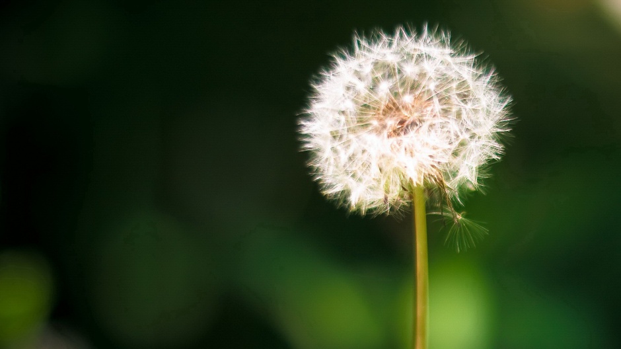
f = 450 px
Can I get the width of the brown center of seed head at (401, 114)? (in mm) Approx. 11 millimeters.
Tell me the width of the white dandelion puff at (402, 121) in the real world. (in mm) Approx. 45 millimeters.
